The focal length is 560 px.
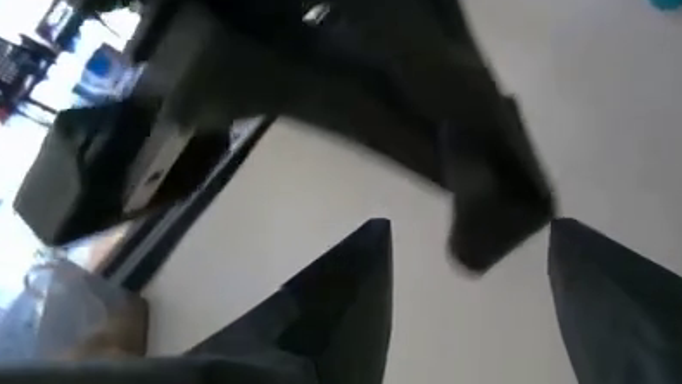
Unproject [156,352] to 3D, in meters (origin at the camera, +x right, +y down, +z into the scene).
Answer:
(-0.140, 0.122, 0.465)

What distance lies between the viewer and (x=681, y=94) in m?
0.208

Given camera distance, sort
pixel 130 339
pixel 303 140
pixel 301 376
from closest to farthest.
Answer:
pixel 301 376 → pixel 303 140 → pixel 130 339

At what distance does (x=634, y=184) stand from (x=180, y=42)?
0.176m

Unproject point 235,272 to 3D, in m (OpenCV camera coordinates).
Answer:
(-0.074, 0.057, 0.424)

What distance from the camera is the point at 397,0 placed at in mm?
107

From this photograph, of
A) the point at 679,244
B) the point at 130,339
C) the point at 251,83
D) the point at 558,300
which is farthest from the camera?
the point at 130,339

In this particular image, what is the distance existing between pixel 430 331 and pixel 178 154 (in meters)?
0.151

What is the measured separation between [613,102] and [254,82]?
18.0cm

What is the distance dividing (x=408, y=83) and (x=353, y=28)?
16 millimetres

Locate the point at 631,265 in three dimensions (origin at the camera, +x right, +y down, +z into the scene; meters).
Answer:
(0.043, 0.011, 0.079)

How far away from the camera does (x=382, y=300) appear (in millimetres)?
92

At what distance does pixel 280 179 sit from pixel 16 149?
4.017 m

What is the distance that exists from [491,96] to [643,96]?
0.148 m

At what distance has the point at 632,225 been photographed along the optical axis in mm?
201

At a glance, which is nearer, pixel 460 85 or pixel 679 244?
pixel 460 85

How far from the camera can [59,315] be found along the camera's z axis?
0.460 metres

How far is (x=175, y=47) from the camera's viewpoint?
4.64 inches

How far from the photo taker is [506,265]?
24.0cm

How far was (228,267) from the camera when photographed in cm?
43.8

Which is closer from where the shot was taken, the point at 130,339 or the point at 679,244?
the point at 679,244

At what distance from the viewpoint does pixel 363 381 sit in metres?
0.081

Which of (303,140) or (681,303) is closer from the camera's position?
(681,303)
